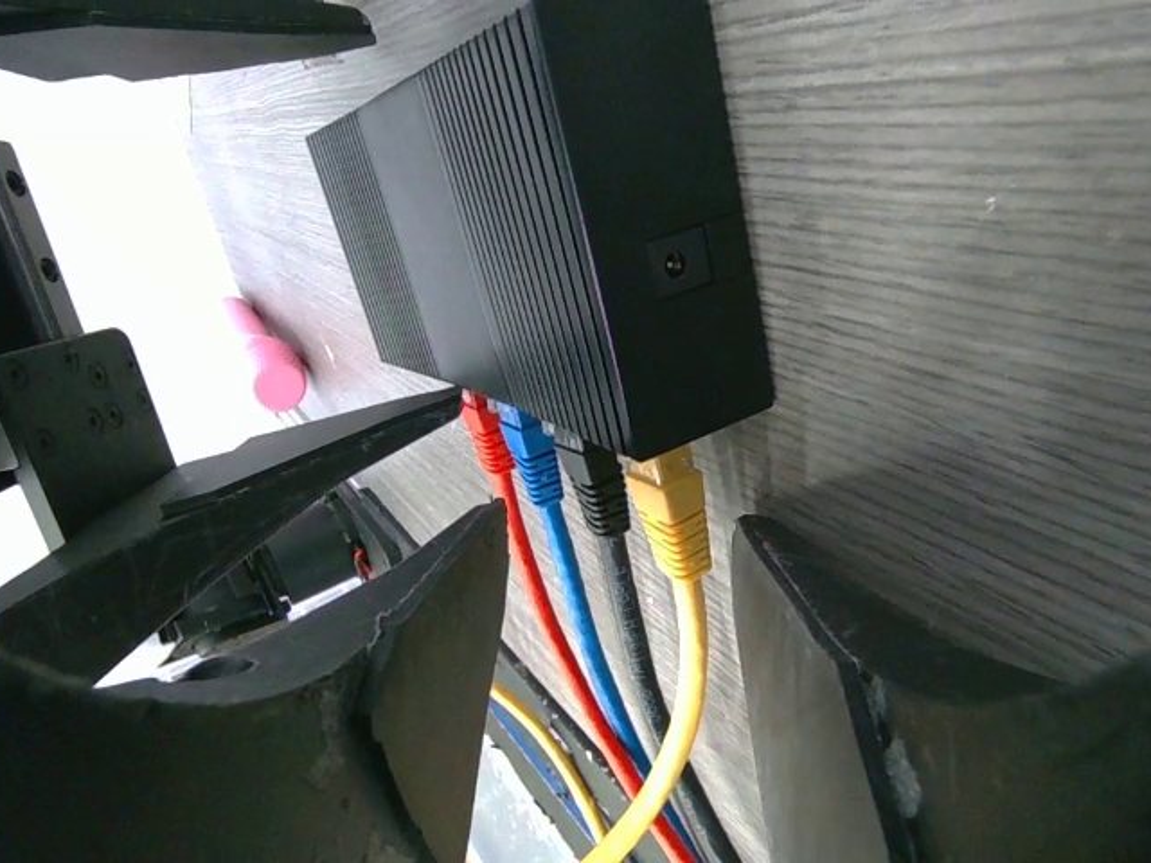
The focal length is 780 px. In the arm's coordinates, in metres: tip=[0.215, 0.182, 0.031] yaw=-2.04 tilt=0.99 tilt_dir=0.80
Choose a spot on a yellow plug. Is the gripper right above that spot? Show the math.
Yellow plug: pixel (678, 529)
Where the gripper would land: (637, 510)
Gap right in the picture ≈ 0.012 m
Gap up in the picture ≈ 0.004 m
Picture right, in the arm's axes = (cos(yaw), sin(yaw)) = (cos(-2.04), sin(-2.04)) = (-0.452, -0.892)
Picture up, in the arm's axes = (-sin(yaw), cos(yaw)) = (0.892, -0.452)
Move = gap right * picture right + gap up * picture up = 0.012 * (-0.452, -0.892) + 0.004 * (0.892, -0.452) = (-0.002, -0.013) m
New position = tip + move = (0.215, 0.182) + (-0.002, -0.013) = (0.213, 0.169) m
Distance to move = sqrt((-0.002)^2 + (-0.013)^2) = 0.013 m
Lined up (within 0.02 m)? 0.013 < 0.02, so yes
